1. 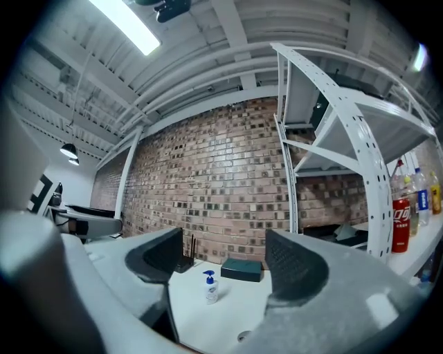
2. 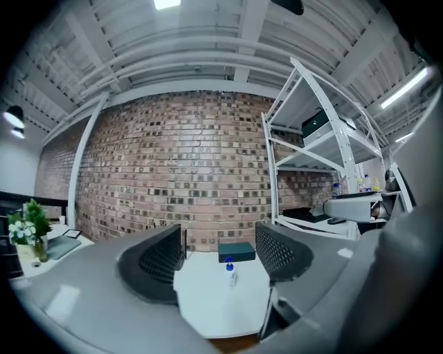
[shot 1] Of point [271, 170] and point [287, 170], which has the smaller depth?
The closer one is point [287, 170].
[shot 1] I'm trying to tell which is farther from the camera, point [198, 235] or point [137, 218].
It would be point [137, 218].
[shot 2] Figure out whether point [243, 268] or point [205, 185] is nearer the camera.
Point [243, 268] is in front.
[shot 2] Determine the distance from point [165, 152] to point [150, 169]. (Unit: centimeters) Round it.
Best guess: 20 centimetres.
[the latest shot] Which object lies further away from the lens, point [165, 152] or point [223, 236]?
Point [165, 152] sits farther back.
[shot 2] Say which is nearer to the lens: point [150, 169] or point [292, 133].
Point [150, 169] is in front.
